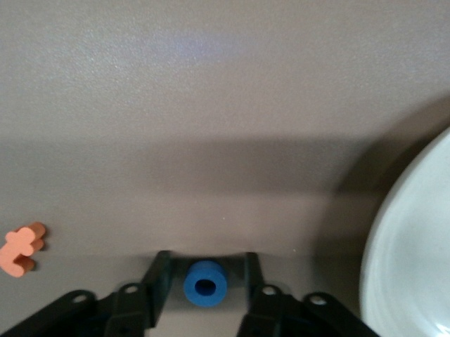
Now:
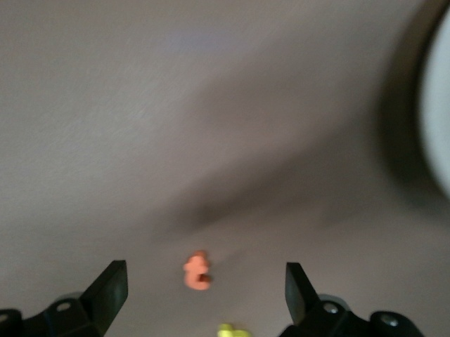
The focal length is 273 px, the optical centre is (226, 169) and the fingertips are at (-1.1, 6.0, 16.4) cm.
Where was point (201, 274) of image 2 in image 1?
[22, 255]
